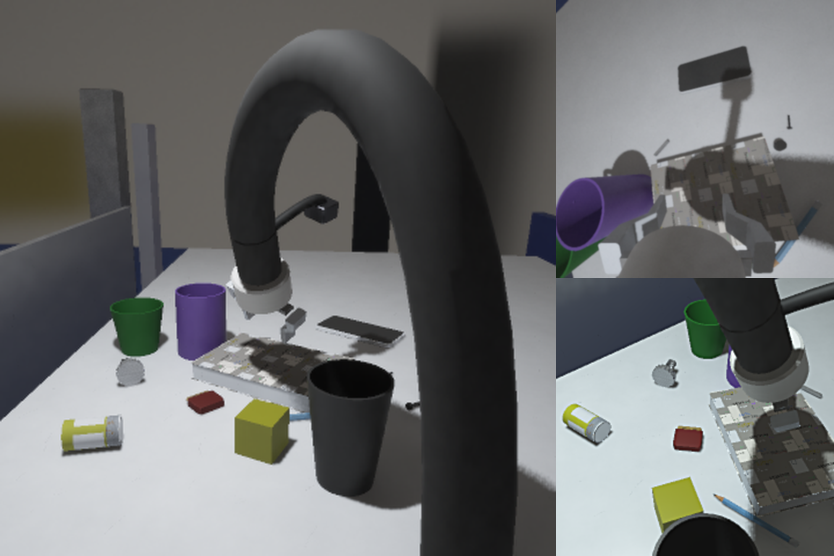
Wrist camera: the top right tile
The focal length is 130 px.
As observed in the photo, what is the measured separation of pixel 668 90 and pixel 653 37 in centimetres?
17.0

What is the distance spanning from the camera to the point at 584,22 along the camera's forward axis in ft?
1.55

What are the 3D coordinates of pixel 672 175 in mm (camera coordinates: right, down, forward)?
(-36, 61, 226)

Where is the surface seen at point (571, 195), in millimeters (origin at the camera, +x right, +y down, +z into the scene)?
(-167, 78, 195)

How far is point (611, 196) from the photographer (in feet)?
0.56

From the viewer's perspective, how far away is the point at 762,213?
0.17 metres

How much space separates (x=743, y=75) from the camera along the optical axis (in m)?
0.24

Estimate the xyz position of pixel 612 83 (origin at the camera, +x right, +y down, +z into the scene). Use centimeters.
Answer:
(-21.2, -14.4, 36.3)

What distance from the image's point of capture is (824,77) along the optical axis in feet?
0.66

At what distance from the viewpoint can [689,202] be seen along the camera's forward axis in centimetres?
20.6

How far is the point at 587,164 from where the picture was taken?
0.33m

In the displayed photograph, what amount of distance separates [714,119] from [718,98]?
43 mm

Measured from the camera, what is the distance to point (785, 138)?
7.93 inches

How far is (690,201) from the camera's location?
0.678 ft

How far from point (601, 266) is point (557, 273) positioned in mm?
69
